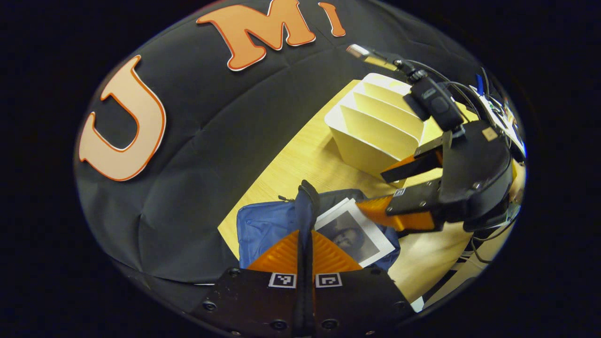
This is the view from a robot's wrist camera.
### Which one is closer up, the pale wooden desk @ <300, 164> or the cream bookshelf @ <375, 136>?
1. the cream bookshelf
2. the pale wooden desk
1

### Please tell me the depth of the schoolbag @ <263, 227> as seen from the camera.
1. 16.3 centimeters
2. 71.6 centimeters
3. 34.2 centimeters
3

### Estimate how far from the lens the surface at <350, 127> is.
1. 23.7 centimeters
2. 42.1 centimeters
2

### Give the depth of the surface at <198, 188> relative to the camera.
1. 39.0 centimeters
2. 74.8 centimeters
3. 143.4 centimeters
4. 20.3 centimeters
1

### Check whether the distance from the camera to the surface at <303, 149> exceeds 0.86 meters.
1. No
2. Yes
1

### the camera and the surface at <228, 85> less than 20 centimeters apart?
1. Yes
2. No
2

